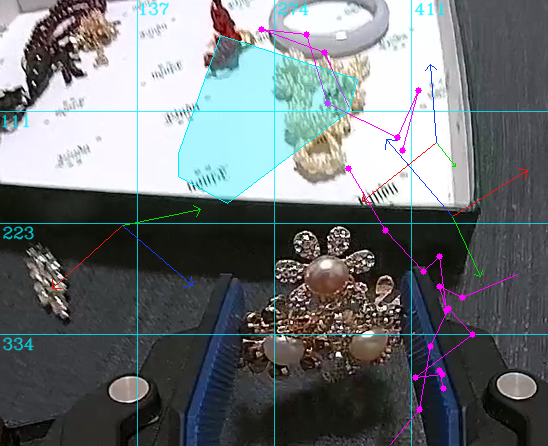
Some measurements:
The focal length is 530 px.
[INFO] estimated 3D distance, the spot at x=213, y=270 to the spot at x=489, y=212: 10.9 centimetres
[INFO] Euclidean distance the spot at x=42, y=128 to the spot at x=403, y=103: 19.2 centimetres
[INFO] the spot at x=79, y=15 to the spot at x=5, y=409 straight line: 25.4 centimetres
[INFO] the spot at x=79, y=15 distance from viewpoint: 31.6 centimetres
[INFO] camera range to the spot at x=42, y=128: 26.8 centimetres
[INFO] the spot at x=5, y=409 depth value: 17.3 centimetres
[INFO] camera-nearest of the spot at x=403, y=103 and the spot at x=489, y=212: The spot at x=489, y=212
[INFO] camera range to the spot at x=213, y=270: 19.9 centimetres
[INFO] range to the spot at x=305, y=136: 22.6 centimetres
